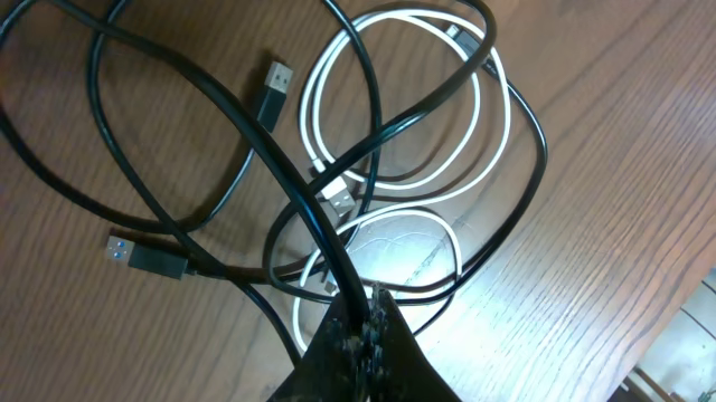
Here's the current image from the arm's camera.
Is the spot at pixel column 74, row 366 more remote from the camera than the spot at pixel column 545, row 267?
(1) Yes
(2) No
2
Where along the depth axis is the spot at pixel column 49, row 341, counting from the camera?
(1) 2.9 centimetres
(2) 19.2 centimetres
(3) 10.3 centimetres
(4) 5.5 centimetres
2
Answer this for the image: the spot at pixel column 596, row 375 closer to the camera than the spot at pixel column 356, row 290?
(1) Yes
(2) No
2
For my depth test, please say which of the spot at pixel column 562, row 314 and the spot at pixel column 233, row 179 is the farther object.
(1) the spot at pixel column 233, row 179
(2) the spot at pixel column 562, row 314
2
